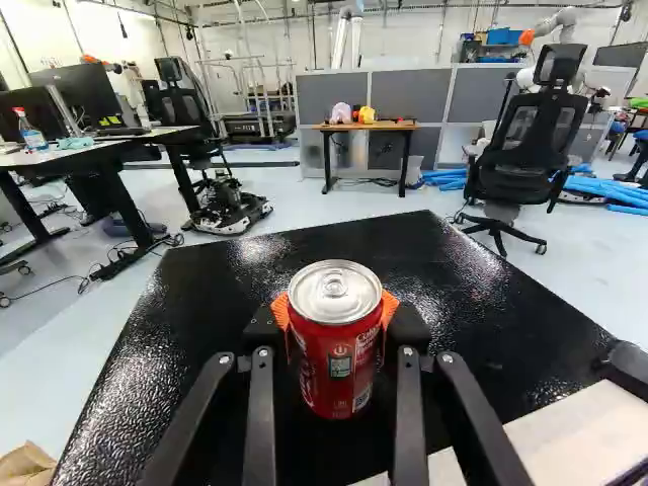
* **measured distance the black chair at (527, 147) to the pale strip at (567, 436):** 168 centimetres
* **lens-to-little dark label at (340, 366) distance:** 14 centimetres
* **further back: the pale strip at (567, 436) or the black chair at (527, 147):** the black chair
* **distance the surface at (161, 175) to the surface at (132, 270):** 270 centimetres
